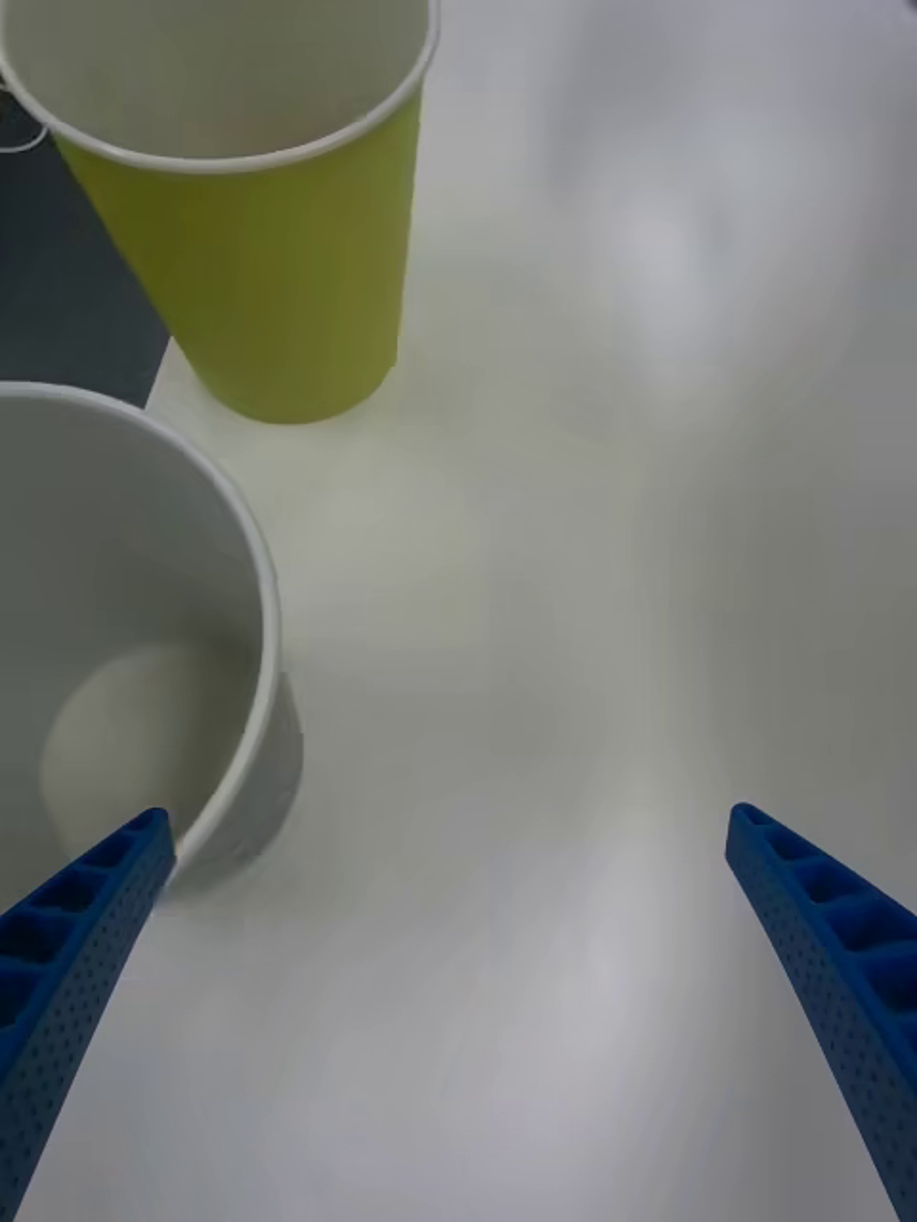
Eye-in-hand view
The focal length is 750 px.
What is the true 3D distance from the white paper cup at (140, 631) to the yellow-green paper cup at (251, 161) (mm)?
about 273 millimeters
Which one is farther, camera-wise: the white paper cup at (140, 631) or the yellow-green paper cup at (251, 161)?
the white paper cup
